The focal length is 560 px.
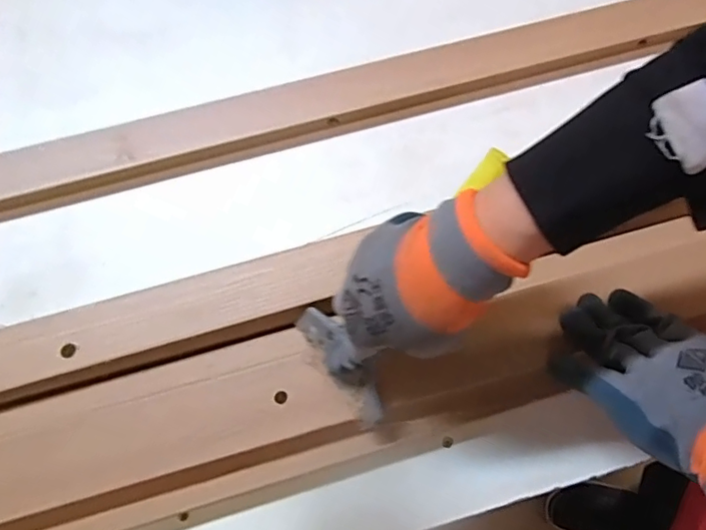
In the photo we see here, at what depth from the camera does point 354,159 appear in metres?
0.528

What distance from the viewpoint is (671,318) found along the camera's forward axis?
37.1 cm

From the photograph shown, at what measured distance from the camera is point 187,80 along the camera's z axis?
627 millimetres

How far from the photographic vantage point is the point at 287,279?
18.11 inches

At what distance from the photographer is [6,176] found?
56.0 centimetres

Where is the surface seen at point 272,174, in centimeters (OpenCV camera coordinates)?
(-7.0, -8.4, 53.6)

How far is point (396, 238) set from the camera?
1.138 ft

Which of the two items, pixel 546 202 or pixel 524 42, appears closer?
pixel 546 202

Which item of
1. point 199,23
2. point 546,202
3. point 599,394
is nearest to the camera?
point 546,202

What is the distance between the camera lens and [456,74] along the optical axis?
0.529m

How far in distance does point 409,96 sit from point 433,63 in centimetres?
4.4

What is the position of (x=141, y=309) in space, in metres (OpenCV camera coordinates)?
(-0.159, 0.034, 0.472)

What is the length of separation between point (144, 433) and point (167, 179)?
0.226 meters

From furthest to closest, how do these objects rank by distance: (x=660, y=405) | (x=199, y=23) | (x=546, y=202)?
1. (x=199, y=23)
2. (x=660, y=405)
3. (x=546, y=202)

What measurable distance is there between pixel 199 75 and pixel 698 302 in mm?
539

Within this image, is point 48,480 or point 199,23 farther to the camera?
point 199,23

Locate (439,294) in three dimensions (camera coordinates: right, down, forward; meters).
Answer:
(0.051, 0.016, 0.319)

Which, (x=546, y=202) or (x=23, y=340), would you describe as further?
(x=23, y=340)

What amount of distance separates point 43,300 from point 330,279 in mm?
256

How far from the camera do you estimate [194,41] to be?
629 millimetres

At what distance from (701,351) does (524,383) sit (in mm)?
135

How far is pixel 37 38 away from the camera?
25.45 inches

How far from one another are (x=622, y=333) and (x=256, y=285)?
0.281m
